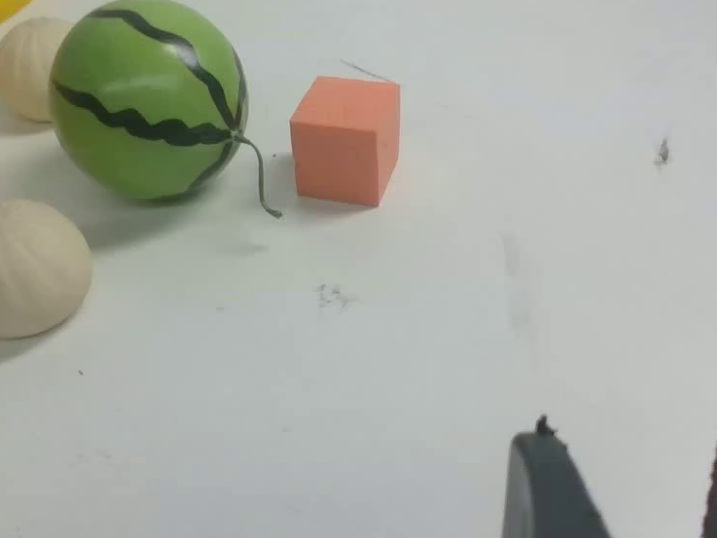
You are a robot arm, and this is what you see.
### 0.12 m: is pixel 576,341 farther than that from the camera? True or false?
True

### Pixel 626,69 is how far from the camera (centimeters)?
40.7

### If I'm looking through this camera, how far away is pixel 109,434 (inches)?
10.8

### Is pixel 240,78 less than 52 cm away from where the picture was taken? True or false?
True

